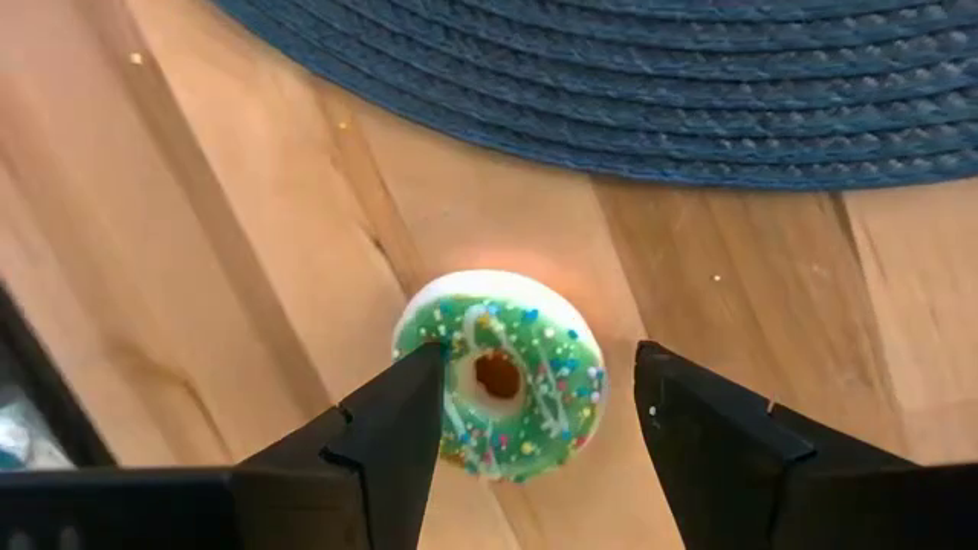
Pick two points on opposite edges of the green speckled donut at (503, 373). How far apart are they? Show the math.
Physical size: about 4.6 cm
Edge pixels: (459, 272), (550, 467)
Size in the image = sqrt((550 - 459)^2 + (467 - 272)^2) = 215 px
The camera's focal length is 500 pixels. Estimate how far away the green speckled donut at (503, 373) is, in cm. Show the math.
Depth = focal length * physical size / size in the image = 500 * 4.6 / 215 = 10.7 cm
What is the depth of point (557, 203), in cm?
10.1
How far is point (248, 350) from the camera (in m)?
0.134
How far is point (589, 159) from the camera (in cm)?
9.4
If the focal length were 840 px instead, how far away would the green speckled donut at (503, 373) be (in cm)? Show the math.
Depth = focal length * physical size / size in the image = 840 * 4.6 / 215 = 18.0 cm
